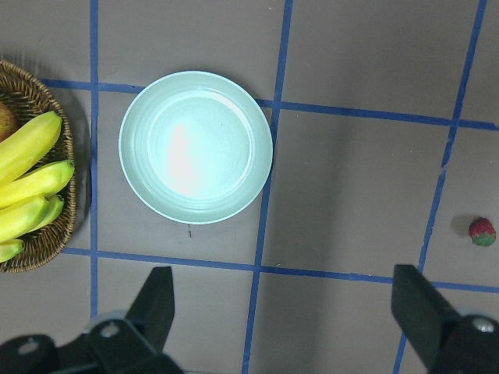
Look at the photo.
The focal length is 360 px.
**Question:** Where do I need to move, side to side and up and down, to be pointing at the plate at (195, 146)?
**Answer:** 0.098 metres left, then 0.023 metres up.

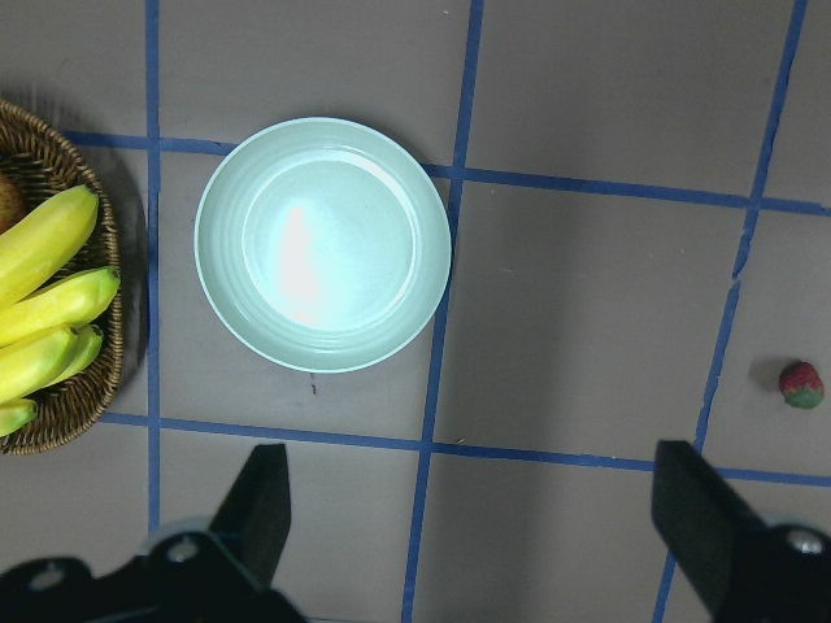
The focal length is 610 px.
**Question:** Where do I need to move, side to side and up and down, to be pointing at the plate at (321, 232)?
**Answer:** 0.101 metres left, then 0.032 metres up.

